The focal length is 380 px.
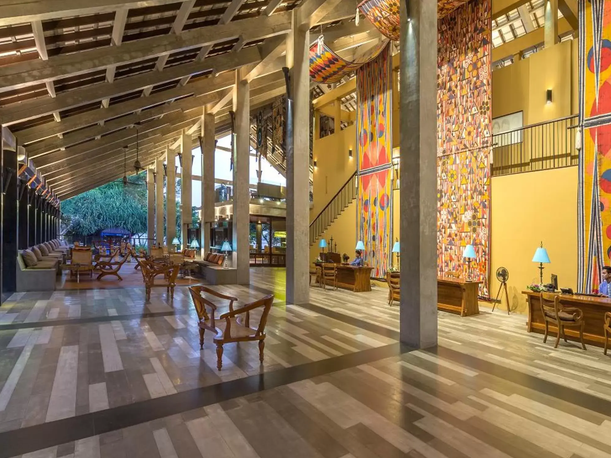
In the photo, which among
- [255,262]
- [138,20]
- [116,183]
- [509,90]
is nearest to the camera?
[138,20]

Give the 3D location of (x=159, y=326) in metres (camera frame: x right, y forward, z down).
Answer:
(-2.26, 6.08, 1.51)

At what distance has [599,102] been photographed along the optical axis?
20.7 ft

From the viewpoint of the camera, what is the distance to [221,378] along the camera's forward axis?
392 cm

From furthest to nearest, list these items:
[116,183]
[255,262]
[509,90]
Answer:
[116,183]
[255,262]
[509,90]

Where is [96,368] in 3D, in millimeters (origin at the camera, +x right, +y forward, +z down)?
(-2212, 4184, 1476)

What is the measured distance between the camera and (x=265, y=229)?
22.3 m

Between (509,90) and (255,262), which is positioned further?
(255,262)

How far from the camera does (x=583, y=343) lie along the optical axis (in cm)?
504

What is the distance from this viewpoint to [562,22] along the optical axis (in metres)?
12.1

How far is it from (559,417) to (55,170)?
699 inches

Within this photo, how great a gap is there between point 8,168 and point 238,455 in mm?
8409

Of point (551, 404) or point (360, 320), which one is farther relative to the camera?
point (360, 320)

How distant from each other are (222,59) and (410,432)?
356 inches

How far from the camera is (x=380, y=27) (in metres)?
7.27

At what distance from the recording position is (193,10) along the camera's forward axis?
22.1ft

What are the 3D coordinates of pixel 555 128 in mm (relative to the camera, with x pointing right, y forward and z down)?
(5761, 8662, -2326)

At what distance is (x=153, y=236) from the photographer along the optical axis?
24591 millimetres

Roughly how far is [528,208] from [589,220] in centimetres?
126

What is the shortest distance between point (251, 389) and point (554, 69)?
9.62 metres

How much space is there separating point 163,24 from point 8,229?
19.6 feet

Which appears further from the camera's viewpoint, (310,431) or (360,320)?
(360,320)

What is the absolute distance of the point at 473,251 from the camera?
317 inches
